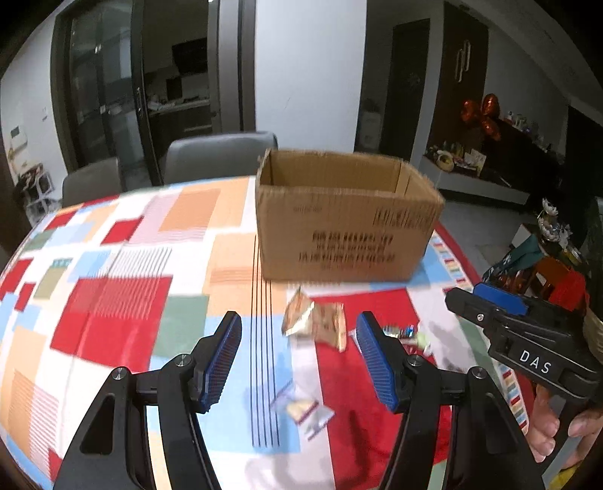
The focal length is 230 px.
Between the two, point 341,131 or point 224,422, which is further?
point 341,131

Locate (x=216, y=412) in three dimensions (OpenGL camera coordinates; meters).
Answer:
(-0.091, -0.173, -0.202)

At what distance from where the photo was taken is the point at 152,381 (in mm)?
65

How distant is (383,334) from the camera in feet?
0.31

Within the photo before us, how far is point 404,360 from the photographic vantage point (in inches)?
3.03

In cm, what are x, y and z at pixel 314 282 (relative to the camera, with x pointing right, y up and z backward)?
(2.3, -3.9, -34.7)

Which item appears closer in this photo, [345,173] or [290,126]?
[345,173]

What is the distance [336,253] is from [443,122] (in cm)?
253.6

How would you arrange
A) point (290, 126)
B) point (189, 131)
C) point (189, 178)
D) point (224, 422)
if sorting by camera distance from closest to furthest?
point (224, 422), point (189, 178), point (290, 126), point (189, 131)

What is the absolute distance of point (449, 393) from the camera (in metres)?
0.06

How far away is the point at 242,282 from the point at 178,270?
0.12 m

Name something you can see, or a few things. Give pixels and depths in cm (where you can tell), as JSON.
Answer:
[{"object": "open cardboard box", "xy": [347, 222], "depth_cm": 26.5}, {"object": "clear packet", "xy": [302, 407]}]

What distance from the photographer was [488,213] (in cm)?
208.7

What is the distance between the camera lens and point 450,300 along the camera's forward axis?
146mm

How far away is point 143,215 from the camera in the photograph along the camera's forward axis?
1.570ft

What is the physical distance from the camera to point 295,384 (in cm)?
22.9

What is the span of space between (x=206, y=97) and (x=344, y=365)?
3.68 metres

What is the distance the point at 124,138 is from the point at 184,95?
233.8 cm
